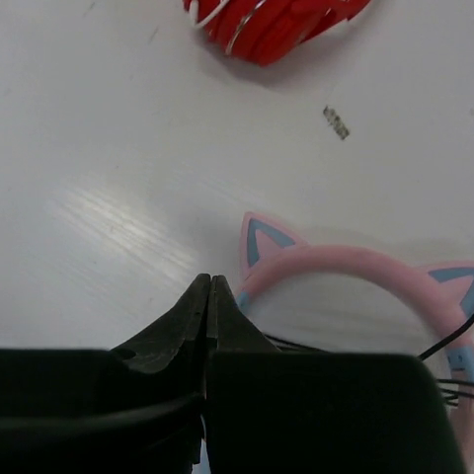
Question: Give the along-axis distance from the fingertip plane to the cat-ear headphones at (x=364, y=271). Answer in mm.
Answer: 78 mm more.

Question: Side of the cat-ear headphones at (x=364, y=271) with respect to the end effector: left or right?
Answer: Right, that's it.

